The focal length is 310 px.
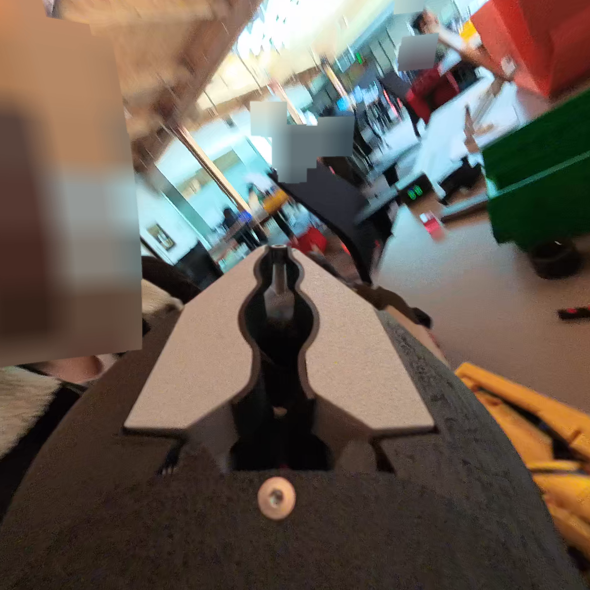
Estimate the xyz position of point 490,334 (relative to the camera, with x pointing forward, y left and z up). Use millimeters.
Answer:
(379, -228, -45)

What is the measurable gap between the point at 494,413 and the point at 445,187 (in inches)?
25.92

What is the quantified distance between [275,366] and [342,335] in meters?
0.41

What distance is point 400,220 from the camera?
2.694ft

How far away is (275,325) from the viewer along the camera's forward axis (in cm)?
32.8

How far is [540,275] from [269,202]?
3.54 m

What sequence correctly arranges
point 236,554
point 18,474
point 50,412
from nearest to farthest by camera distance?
1. point 236,554
2. point 18,474
3. point 50,412

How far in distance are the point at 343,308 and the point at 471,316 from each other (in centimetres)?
38.8

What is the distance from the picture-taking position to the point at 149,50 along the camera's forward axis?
421.0cm

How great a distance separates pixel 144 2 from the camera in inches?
131.27

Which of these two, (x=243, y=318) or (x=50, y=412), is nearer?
(x=243, y=318)

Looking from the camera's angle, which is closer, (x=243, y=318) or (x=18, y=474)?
(x=243, y=318)

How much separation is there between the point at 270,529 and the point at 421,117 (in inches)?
126.74

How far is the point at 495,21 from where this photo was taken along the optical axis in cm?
76.5

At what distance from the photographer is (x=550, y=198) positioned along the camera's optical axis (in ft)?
1.24

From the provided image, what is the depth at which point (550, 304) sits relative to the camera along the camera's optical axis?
357 mm

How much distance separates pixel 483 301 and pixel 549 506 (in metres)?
0.28

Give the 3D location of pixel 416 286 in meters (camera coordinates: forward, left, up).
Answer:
(0.548, -0.208, 0.016)

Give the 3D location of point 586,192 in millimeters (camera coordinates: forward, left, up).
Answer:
(363, -329, 117)

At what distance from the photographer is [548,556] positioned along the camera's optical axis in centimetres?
5.0

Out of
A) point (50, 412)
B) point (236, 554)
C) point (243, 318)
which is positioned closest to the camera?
point (236, 554)

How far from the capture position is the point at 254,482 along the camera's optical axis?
52 mm
